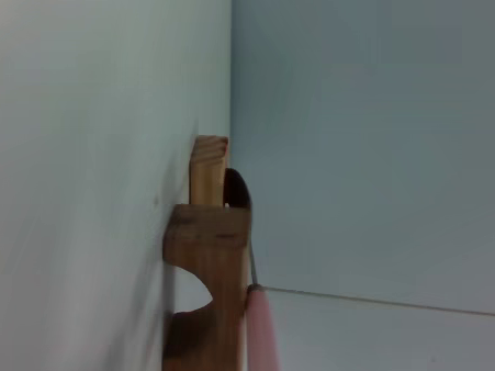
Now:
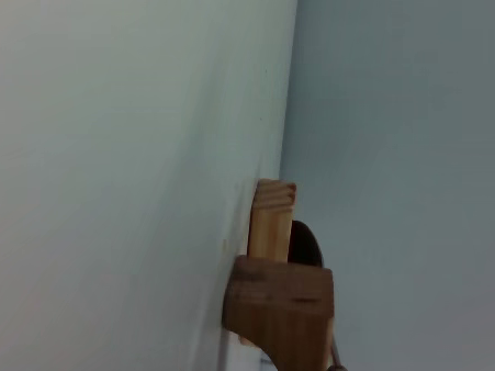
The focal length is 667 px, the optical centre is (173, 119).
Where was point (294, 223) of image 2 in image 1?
[227, 170]
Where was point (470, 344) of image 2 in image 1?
[406, 255]
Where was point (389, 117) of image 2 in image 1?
[322, 63]
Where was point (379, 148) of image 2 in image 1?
[315, 91]
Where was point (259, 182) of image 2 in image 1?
[197, 140]
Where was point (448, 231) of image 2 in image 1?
[380, 159]
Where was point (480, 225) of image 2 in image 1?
[407, 152]
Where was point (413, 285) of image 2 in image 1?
[353, 209]
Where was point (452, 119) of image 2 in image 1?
[377, 60]
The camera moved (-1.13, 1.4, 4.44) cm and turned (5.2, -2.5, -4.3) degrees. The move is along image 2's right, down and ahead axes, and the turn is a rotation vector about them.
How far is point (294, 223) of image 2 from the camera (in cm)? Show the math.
Same point in image 1: (227, 170)
Lens distortion: small
With the camera's turn undone = (227, 170) rotated by (-5.2, 2.5, 4.3) degrees = (251, 237)
Disparity in x = 251 - 294 = -43 px
Pixels from centre = 251 - 173 = 78 px
Depth = (focal length * move right - pixels from centre * move ahead) / disparity = (667 * (-1.13) - 78 * 4.44) / (-43) = (-753.71 - 346.32) / (-43) = -1100.03 / (-43) = 25.6 cm
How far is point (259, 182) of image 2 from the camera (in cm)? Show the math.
Same point in image 1: (197, 140)
Lens distortion: small
With the camera's turn undone = (197, 140) rotated by (-5.2, 2.5, 4.3) degrees = (223, 204)
Disparity in x = 223 - 259 = -36 px
Pixels from centre = 223 - 173 = 50 px
Depth = (focal length * move right - pixels from centre * move ahead) / disparity = (667 * (-1.13) - 50 * 4.44) / (-36) = (-753.71 - 222) / (-36) = -975.71 / (-36) = 27.1 cm
